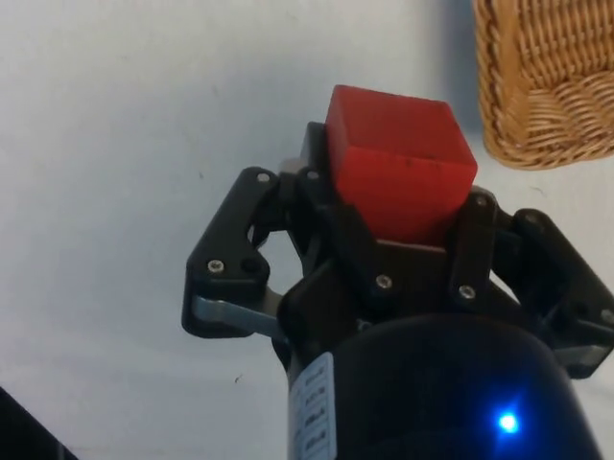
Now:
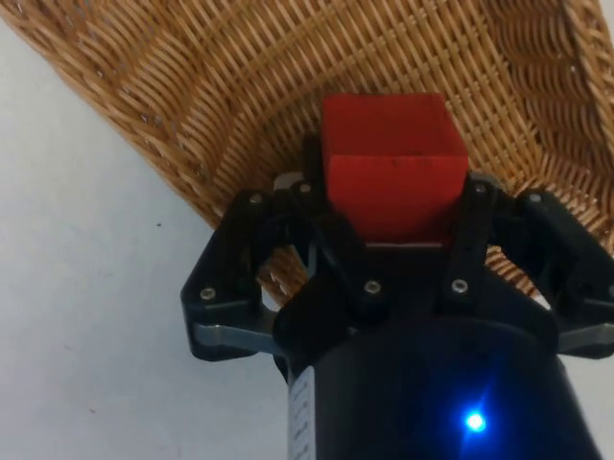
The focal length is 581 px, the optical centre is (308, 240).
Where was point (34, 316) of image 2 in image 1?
[201, 43]
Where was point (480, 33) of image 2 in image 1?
out of view
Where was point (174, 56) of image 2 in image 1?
out of view
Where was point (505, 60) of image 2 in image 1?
out of view
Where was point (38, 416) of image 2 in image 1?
[149, 165]
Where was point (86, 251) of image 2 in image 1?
out of view
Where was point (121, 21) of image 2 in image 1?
out of view
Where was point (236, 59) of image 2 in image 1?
out of view
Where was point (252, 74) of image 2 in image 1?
out of view
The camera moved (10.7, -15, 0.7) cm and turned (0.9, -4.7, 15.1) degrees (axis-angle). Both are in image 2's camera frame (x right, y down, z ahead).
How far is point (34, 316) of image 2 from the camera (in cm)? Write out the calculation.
Match in image 1: (201, 43)
Lens distortion: small
Without the rotation = (201, 43) rotated by (-0.9, 4.7, -15.1) degrees = (204, 84)
Parallax in y = 84 - 316 = -232 px
Pixels from centre = 84 - 240 = -156 px
Depth = (focal length · move down - pixels from centre · move ahead) / parallax = (581 · (-15) - (-156) · 0.7) / (-232) = (-8715 - (-109.2)) / (-232) = -8605.8 / (-232) = 37.1 cm
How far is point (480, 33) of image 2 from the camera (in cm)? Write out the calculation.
Match in image 1: out of view, so can't triangulate
Depth ≈ 29.0 cm
